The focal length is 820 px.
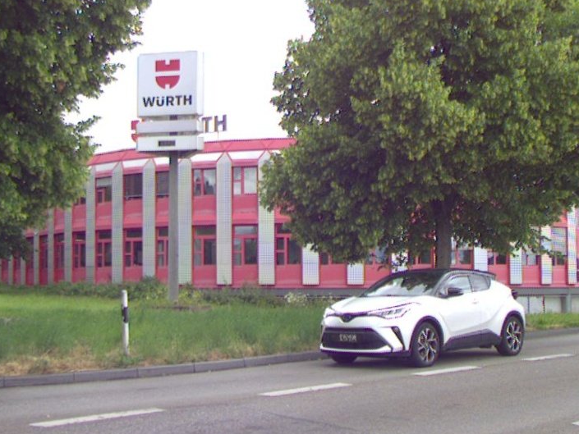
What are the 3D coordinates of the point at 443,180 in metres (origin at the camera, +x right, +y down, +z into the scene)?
(3.46, -0.79, 19.13)

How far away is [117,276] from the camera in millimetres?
42455

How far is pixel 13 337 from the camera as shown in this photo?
1190 centimetres

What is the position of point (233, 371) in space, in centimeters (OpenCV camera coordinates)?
(-86, 224, 1222)

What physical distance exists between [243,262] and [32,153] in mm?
28475

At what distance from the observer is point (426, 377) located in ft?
35.6

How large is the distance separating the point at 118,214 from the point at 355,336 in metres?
31.8

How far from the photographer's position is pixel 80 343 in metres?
13.3

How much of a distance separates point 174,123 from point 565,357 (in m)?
16.5

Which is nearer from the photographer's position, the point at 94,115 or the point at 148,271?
the point at 94,115

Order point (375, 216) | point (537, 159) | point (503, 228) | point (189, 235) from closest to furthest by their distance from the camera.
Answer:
point (537, 159), point (375, 216), point (503, 228), point (189, 235)

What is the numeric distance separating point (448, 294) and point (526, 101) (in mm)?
5996

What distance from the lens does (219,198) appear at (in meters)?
40.3

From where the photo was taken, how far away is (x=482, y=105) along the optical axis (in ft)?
58.9

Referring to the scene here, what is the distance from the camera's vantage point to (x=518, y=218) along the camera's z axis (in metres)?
21.9

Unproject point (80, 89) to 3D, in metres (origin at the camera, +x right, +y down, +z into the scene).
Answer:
(-3.36, -1.98, 12.91)

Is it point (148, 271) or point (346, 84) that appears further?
point (148, 271)

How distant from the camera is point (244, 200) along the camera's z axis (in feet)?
132

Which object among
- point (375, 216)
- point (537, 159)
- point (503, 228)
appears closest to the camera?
point (537, 159)

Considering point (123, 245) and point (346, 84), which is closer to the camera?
point (346, 84)

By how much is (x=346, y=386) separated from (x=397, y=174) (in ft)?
28.4

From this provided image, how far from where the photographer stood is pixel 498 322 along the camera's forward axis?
1421cm

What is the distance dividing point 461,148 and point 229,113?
84.9ft
